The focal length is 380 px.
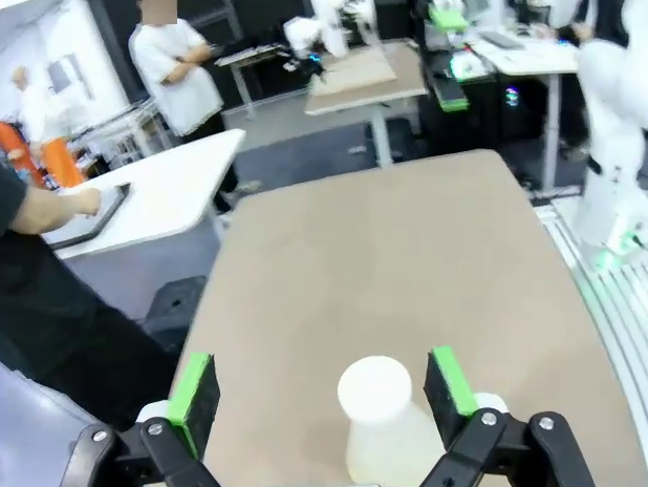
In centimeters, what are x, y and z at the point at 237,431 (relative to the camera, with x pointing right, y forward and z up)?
(-10.8, 42.4, -23.4)

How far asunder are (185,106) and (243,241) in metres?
1.540

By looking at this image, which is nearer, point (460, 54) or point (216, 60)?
point (460, 54)

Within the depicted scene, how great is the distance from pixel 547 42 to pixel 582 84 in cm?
158.7

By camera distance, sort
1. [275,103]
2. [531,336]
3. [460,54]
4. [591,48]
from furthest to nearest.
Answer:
[275,103] > [460,54] > [591,48] > [531,336]

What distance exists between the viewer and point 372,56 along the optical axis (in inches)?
78.67

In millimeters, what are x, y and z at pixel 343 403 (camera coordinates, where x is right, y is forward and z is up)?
(14, 248, -111)

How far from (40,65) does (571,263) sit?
6.070 metres

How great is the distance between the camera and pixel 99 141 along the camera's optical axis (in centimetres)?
323.7

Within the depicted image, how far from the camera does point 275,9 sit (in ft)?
12.542

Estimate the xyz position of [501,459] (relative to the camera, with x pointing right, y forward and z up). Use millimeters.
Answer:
(54, 93, -65)

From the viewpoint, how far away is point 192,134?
204.5 centimetres

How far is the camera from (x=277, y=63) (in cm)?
415.7

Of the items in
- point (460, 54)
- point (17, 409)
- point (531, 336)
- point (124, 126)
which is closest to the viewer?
point (531, 336)

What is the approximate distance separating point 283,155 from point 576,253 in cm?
272.5

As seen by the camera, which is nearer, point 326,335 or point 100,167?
point 326,335

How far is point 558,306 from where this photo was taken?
0.432m

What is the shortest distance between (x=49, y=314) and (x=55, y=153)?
3113 mm

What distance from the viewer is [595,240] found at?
2.043 ft

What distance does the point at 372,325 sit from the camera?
502 millimetres

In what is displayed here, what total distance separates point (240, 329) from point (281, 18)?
435.4 cm

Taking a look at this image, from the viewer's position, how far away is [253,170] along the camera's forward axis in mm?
3076

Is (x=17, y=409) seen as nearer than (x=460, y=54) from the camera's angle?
No
